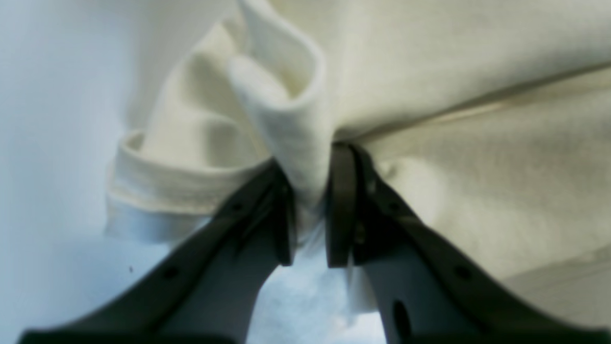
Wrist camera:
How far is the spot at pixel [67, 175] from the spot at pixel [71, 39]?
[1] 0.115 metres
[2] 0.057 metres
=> 2
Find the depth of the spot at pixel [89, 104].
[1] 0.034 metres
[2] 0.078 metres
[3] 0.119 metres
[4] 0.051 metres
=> 3
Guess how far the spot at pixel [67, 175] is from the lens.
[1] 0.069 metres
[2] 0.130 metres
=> 2
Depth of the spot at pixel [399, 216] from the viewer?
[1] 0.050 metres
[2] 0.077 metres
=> 2
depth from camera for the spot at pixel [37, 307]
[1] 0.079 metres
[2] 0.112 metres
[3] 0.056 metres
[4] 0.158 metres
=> 4
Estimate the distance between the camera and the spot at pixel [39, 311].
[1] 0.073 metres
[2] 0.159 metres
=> 2
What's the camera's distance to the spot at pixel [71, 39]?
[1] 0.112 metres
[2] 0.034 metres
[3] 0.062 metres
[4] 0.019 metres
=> 1
